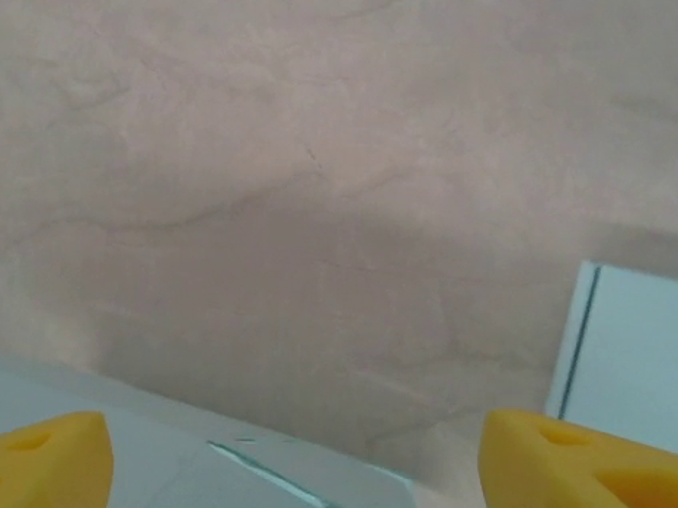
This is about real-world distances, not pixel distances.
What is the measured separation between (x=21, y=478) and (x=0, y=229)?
1.563ft

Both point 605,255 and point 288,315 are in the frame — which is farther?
point 288,315

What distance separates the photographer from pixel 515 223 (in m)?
0.33

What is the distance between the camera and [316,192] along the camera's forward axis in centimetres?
37.4

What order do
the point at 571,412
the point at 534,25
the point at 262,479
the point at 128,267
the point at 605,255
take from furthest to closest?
the point at 128,267
the point at 534,25
the point at 605,255
the point at 571,412
the point at 262,479

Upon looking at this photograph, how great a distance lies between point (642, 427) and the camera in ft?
0.81

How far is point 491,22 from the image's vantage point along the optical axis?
364mm

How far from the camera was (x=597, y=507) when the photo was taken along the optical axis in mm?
65

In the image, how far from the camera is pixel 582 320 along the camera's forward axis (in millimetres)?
266

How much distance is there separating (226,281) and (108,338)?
0.10 m

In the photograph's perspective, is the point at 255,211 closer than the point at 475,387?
No

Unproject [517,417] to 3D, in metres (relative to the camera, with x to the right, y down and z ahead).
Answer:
(0.026, 0.024, 0.088)

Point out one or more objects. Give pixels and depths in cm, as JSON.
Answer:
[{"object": "paper box", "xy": [189, 492], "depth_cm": 16.4}]

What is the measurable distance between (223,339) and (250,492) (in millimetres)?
209

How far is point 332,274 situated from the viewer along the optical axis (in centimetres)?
35.5

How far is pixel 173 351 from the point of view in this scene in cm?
37.8

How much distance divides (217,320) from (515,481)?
309 millimetres

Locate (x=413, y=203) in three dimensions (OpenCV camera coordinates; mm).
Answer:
(44, -31, 350)
